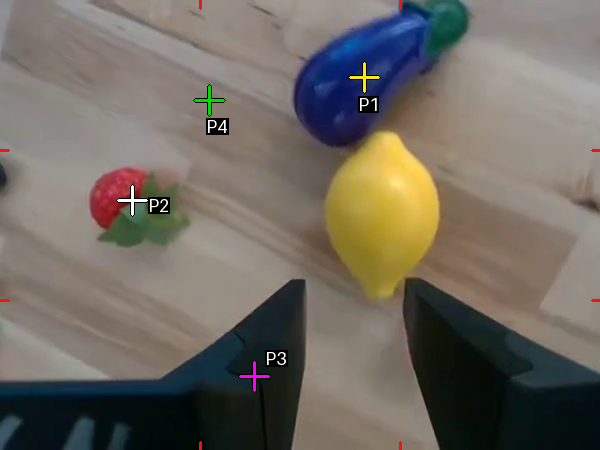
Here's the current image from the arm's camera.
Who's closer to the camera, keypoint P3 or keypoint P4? keypoint P3
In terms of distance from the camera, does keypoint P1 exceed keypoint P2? no
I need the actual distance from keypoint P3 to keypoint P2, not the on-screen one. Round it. 0.14 metres
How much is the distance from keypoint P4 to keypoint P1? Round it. 0.08 metres
